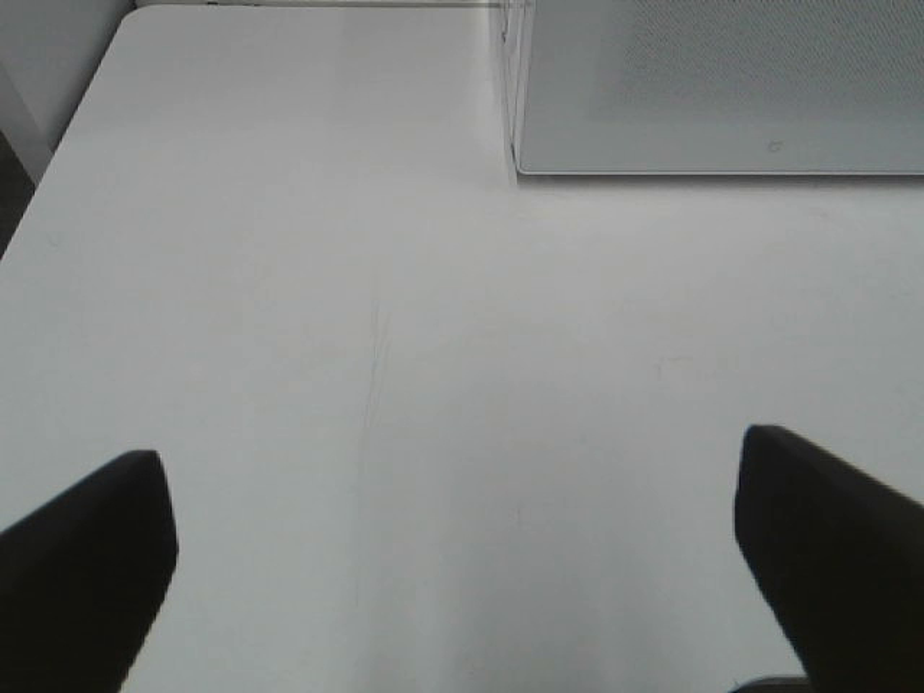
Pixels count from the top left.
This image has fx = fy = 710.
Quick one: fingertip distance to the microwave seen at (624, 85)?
I estimate 0.383m.
